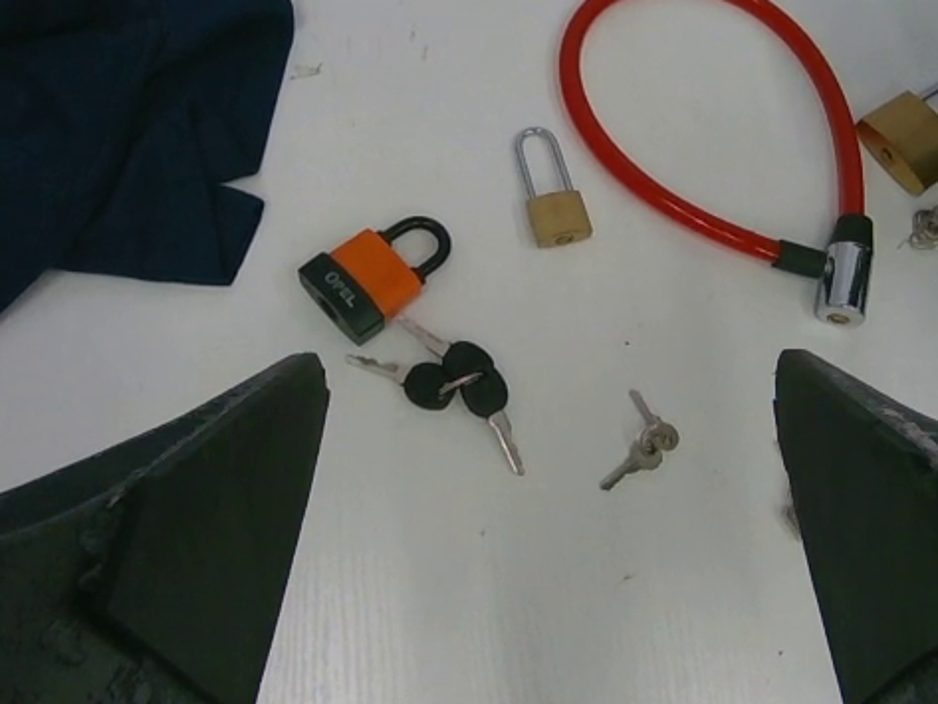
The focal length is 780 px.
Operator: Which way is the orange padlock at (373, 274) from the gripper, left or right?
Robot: Pretty sure it's left.
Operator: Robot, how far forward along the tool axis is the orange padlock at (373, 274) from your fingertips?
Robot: About 15.3 centimeters, forward only.
